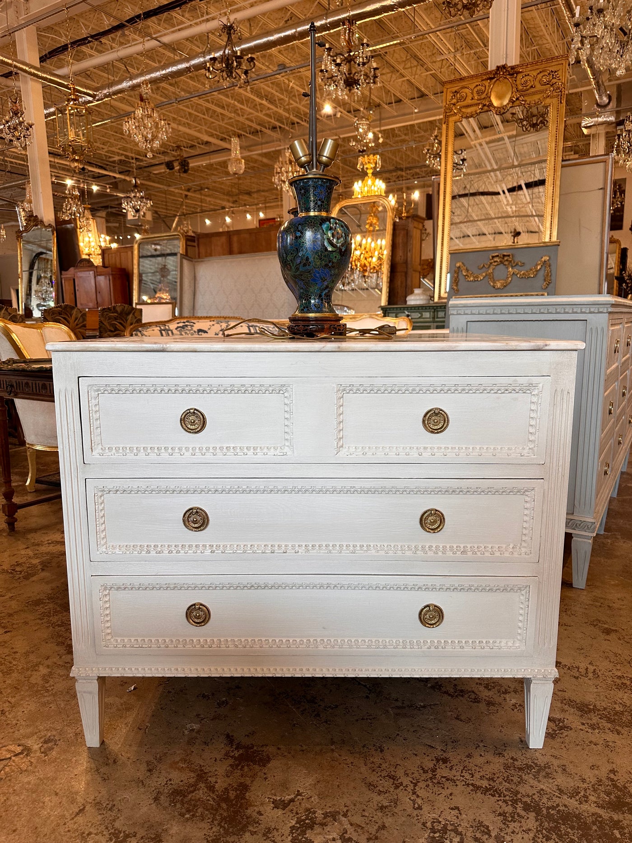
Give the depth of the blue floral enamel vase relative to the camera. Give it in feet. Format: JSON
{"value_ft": 4.6}

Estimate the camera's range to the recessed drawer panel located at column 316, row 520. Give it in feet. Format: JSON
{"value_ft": 4.3}

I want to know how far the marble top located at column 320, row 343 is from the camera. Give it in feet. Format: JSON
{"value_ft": 4.1}

